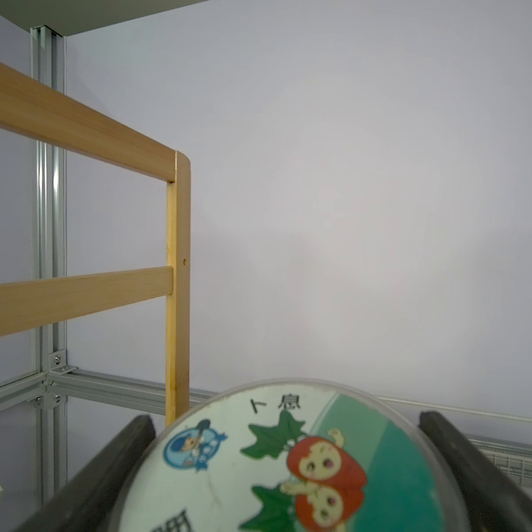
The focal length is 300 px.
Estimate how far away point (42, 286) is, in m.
0.134
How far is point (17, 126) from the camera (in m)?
0.120
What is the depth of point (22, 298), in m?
0.126
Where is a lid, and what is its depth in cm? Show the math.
Pixel: (288, 455)
Edges: (144, 455), (439, 455)
Apparent size = 439 - 144 = 295 px
True size ≈ 7.8 cm
Depth = focal length · true size / apparent size = 300 · 7.8 / 295 = 7.9 cm
